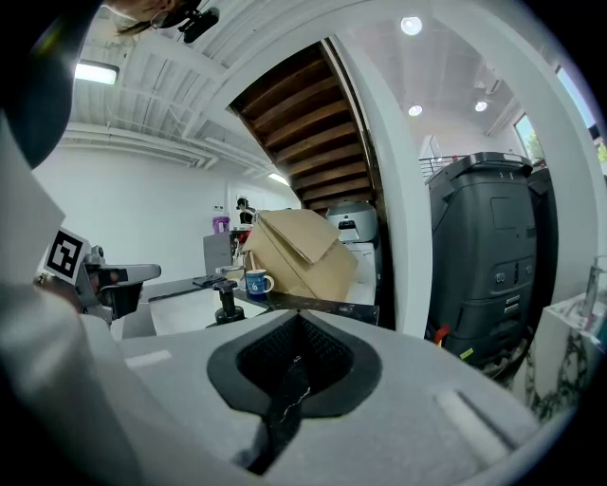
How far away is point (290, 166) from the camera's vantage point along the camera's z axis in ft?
6.594

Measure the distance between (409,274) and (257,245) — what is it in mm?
592

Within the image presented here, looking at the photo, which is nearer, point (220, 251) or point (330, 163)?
point (220, 251)

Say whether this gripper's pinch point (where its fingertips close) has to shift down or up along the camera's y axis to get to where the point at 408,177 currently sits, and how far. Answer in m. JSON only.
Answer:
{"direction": "up", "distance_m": 0.292}

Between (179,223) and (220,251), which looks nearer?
(220,251)

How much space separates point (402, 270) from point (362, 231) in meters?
0.675

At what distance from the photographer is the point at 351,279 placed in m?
0.637

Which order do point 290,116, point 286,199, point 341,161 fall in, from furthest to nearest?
point 286,199 → point 341,161 → point 290,116

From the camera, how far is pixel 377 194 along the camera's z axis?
200.9 centimetres

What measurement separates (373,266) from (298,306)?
2.244 ft

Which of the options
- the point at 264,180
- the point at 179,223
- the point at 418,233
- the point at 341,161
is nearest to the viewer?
the point at 418,233

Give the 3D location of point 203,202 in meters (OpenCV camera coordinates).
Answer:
(-1.814, -0.693, 2.244)

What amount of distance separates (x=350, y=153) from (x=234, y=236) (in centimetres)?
161.7

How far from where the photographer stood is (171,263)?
178.0 centimetres

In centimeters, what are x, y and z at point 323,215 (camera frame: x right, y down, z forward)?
(35.9, -44.4, 250.8)

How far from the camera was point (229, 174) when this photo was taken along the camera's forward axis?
8.615 ft

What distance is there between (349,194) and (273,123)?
4.906 feet

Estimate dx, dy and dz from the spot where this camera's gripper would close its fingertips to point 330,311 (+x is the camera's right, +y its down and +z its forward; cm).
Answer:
(7.8, 13.4, 24.5)

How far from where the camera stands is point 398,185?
0.506 metres

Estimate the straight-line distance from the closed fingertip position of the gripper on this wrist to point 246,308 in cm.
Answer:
37.4

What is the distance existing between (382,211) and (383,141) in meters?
1.579

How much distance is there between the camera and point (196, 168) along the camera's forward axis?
2.102m

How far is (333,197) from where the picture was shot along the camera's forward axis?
2.326m

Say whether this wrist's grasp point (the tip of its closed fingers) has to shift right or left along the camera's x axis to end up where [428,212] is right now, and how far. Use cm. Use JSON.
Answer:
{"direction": "right", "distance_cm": 46.0}

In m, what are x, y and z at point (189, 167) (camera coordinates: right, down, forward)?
(-2.043, -1.311, 1.992)

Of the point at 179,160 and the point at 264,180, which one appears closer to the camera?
the point at 179,160

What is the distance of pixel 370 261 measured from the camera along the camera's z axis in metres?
0.898
